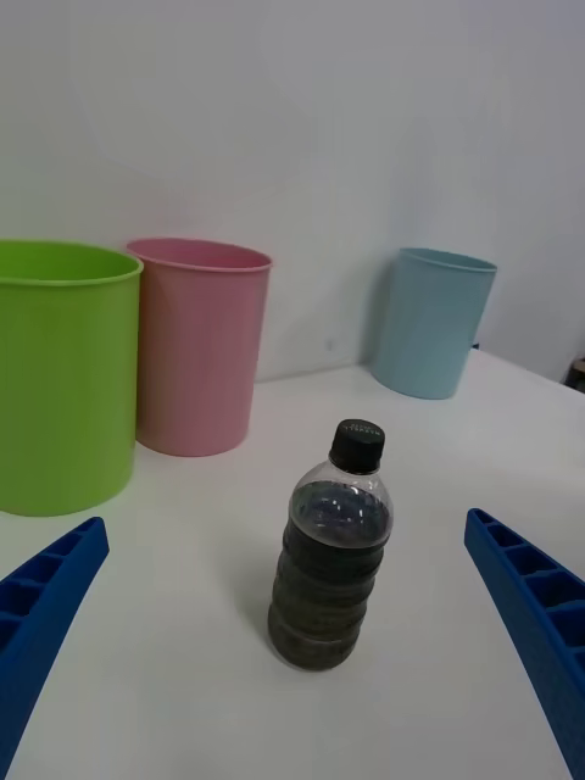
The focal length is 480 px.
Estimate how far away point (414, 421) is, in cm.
72.0
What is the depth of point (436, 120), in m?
0.745
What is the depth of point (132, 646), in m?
0.337
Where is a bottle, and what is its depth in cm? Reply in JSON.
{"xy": [333, 567], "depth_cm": 29.5}
